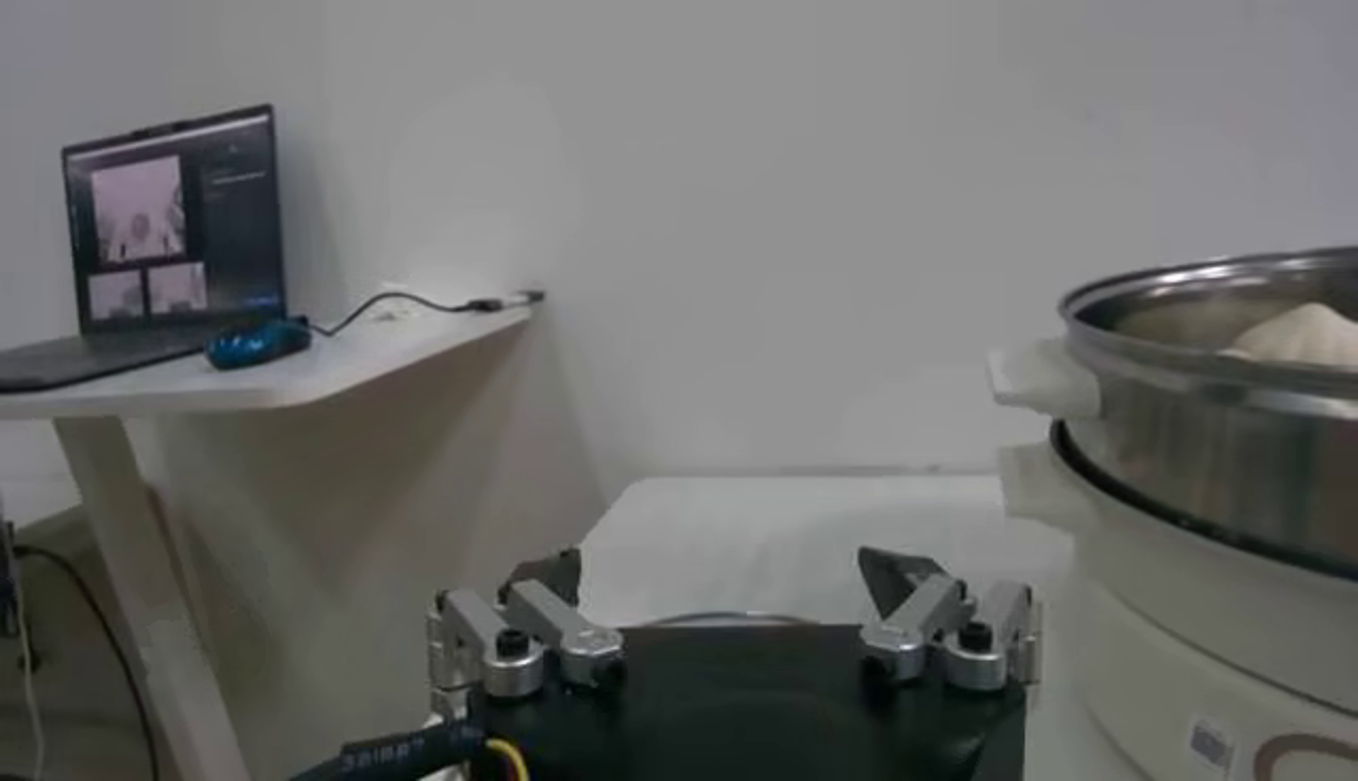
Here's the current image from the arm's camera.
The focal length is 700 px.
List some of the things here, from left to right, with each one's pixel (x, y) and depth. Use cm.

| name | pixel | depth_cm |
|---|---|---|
| black laptop | [177, 234] | 86.1 |
| blue computer mouse | [262, 342] | 57.1 |
| white electric steamer pot | [1208, 497] | 26.2 |
| white steamed bun | [1316, 334] | 36.6 |

